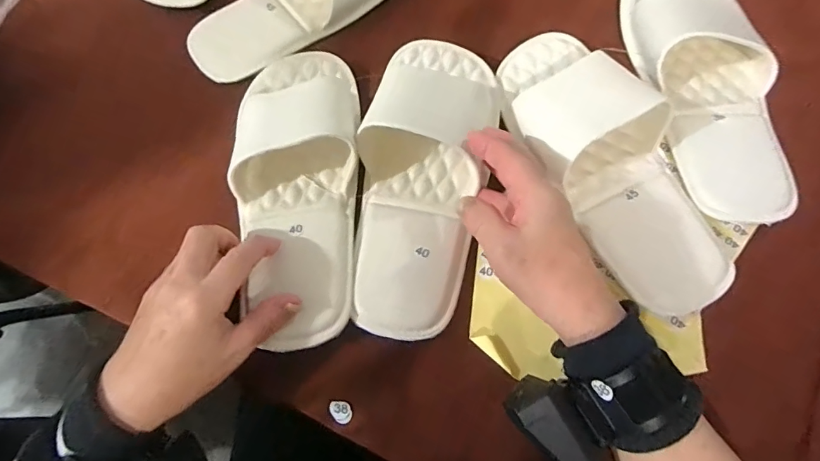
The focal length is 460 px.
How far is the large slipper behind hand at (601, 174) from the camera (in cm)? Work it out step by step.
Opposite edges: (530, 37), (716, 301)
Real size ≈ 25.5 cm
Size in pixels = √((716 − 530)² + (301 − 37)²) = 323 px
Depth = focal length × real size ÷ size in pixels = 460 × 25.5 ÷ 323 = 36.3 cm
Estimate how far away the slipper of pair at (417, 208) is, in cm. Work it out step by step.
Opposite edges: (446, 42), (385, 337)
Real size ≈ 24.3 cm
Size in pixels = √((446 − 385)² + (337 − 42)²) = 301 px
Depth = focal length × real size ÷ size in pixels = 460 × 24.3 ÷ 301 = 37.1 cm
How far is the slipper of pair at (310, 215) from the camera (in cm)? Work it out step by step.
Opposite edges: (298, 52), (284, 351)
Real size ≈ 23.9 cm
Size in pixels = √((298 − 284)² + (351 − 52)²) = 299 px
Depth = focal length × real size ÷ size in pixels = 460 × 23.9 ÷ 299 = 36.8 cm
